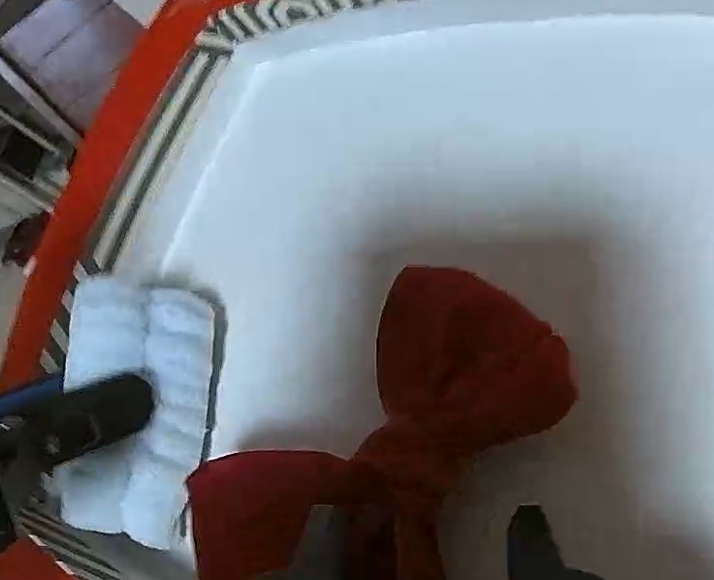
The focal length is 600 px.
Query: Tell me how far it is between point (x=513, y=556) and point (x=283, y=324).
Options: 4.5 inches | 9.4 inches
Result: 4.5 inches
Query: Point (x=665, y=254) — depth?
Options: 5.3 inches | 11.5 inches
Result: 5.3 inches
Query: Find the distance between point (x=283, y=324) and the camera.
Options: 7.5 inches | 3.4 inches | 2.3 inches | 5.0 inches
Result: 7.5 inches
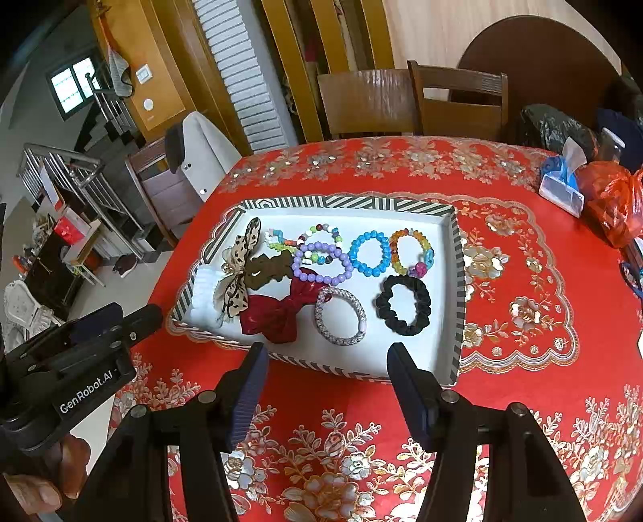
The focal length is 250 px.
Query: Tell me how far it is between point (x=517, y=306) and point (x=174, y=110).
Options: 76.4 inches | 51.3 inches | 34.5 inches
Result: 51.3 inches
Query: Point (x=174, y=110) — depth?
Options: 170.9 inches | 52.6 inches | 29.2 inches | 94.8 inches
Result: 29.2 inches
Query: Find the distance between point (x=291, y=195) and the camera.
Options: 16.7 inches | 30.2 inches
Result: 16.7 inches
